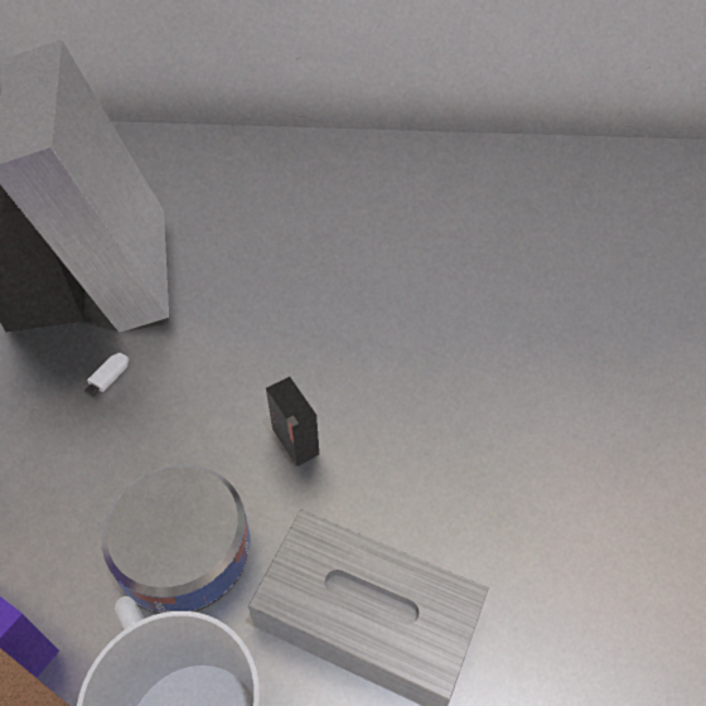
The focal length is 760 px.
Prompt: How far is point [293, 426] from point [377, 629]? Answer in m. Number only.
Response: 0.131

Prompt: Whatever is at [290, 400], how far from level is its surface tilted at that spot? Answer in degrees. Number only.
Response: 0

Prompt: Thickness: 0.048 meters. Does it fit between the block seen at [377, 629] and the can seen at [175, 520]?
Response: no

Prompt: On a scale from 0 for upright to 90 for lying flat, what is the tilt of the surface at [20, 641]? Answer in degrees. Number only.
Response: 0

